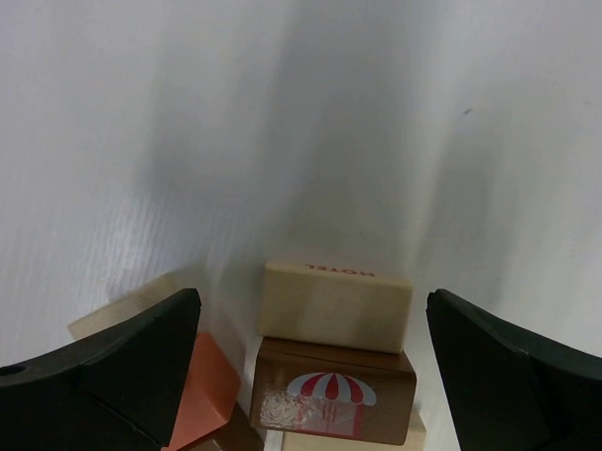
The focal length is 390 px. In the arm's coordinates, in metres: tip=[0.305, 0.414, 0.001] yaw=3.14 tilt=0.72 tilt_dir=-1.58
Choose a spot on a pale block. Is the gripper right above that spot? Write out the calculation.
Pale block: at (313, 302)
Where the gripper would land: (312, 295)
Error right in the image ≈ 0.001 m
Error up in the image ≈ -0.003 m
Image right, in the arm's axes = (cos(yaw), sin(yaw)) = (cos(3.14), sin(3.14)) = (-1.000, 0.002)
Image up, in the arm's axes = (-sin(yaw), cos(yaw)) = (-0.002, -1.000)
Move = error right · image right + error up · image up = 0.001 · (-1.000, 0.002) + (-0.003) · (-0.002, -1.000) = (-0.001, 0.003) m
New position = tip + move = (0.305, 0.414) + (-0.001, 0.003) = (0.304, 0.417) m
Distance to move = √((-0.001)² + 0.003²) = 0.003 m
Lined up (within 0.02 m)? 0.003 < 0.02, so yes
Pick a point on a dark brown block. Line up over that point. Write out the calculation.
Dark brown block: at (313, 389)
Where the gripper would land: (312, 295)
Error right in the image ≈ 0.001 m
Error up in the image ≈ -0.031 m
Image right, in the arm's axes = (cos(yaw), sin(yaw)) = (cos(3.14), sin(3.14)) = (-1.000, 0.002)
Image up, in the arm's axes = (-sin(yaw), cos(yaw)) = (-0.002, -1.000)
Move = error right · image right + error up · image up = 0.001 · (-1.000, 0.002) + (-0.031) · (-0.002, -1.000) = (-0.001, 0.031) m
New position = tip + move = (0.305, 0.414) + (-0.001, 0.031) = (0.304, 0.445) m
Distance to move = √((-0.001)² + 0.031²) = 0.031 m
Lined up to begin with (within 0.02 m)? 0.031 ≥ 0.02, so no
